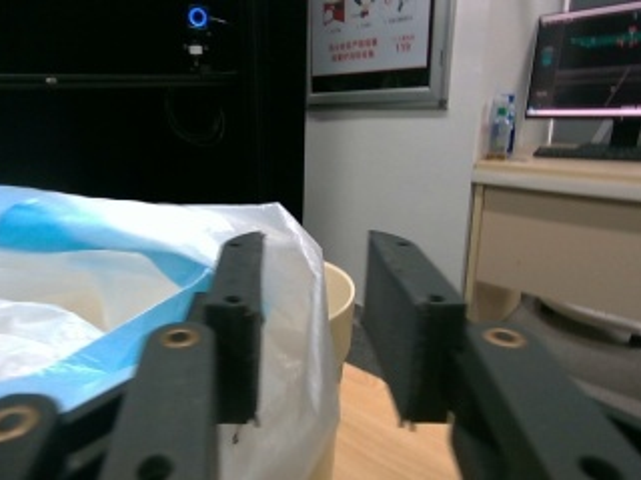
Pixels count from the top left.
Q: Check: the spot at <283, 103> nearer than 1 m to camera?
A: No
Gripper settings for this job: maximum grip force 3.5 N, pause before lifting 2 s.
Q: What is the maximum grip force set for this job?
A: The maximum grip force is 3.5 N.
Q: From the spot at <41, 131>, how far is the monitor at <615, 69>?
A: Approx. 1.78 m
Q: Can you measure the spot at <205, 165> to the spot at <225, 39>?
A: Approx. 0.45 m
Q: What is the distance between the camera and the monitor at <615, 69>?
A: Approx. 1.48 m
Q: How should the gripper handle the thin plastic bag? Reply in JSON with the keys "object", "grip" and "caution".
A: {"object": "plastic bag", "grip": "pinch a fold of the bag gently between the fingers", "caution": "move slowly so the thin plastic does not tear or snag"}
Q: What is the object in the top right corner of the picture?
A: It is a computer monitor with a dark display.
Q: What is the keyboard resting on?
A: The desk on the right
